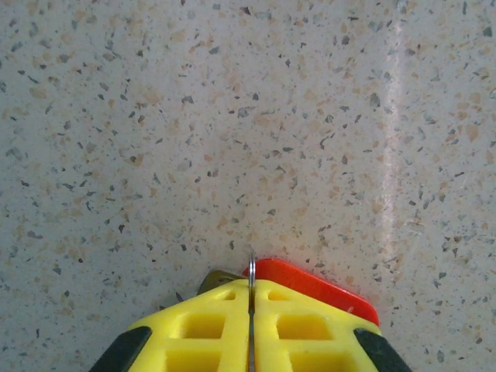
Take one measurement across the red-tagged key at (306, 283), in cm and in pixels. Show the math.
Actual size ~ 4.3 cm
Edge pixels: (255, 263), (376, 310)
Size in the image = sqrt((376 - 255)**2 + (310 - 263)**2) = 130 px
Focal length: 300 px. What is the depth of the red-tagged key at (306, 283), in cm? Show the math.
Distance = focal length * actual size / size in the image = 300 * 4.3 / 130 = 9.9 cm
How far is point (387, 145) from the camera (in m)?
0.096
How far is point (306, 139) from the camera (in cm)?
9.6
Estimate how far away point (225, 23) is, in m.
0.092
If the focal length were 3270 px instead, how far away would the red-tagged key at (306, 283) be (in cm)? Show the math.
Distance = focal length * actual size / size in the image = 3270 * 4.3 / 130 = 108.2 cm
